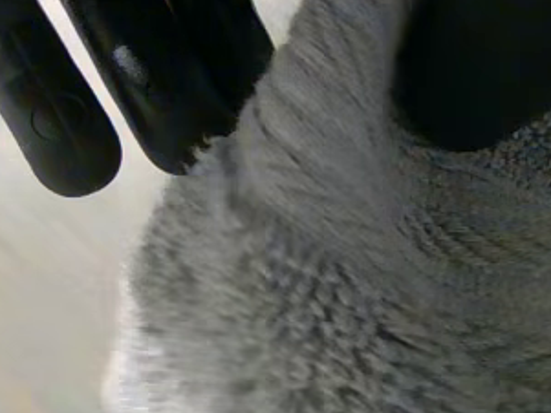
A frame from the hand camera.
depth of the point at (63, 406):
53.9 centimetres
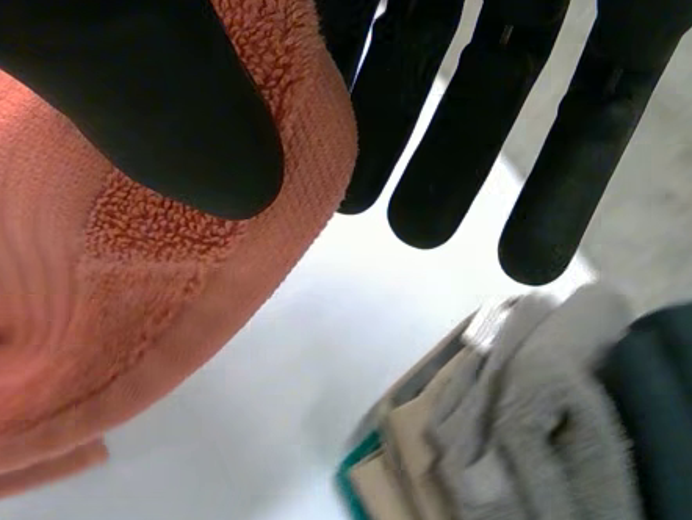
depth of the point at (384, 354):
41.4 centimetres
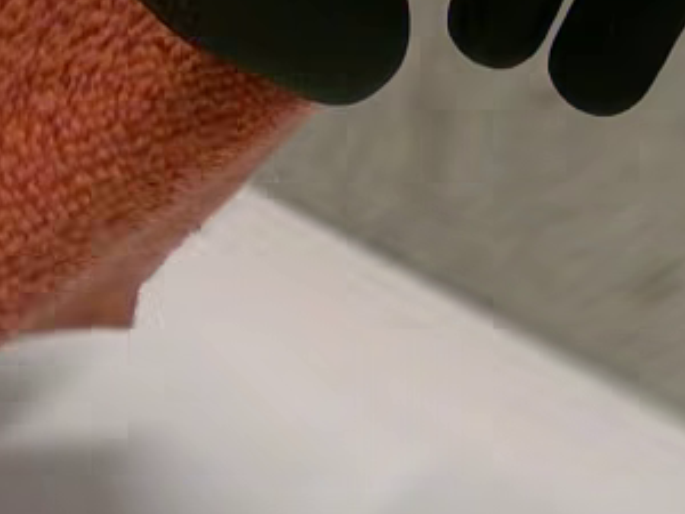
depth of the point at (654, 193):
54.4 centimetres
